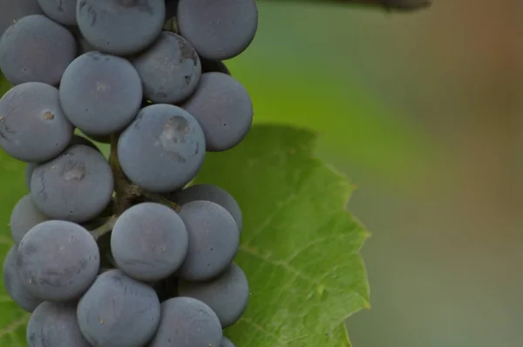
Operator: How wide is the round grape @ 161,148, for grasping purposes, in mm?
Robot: 15mm
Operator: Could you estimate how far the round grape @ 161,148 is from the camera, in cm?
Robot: 16.7cm
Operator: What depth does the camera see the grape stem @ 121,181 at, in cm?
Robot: 17.9cm
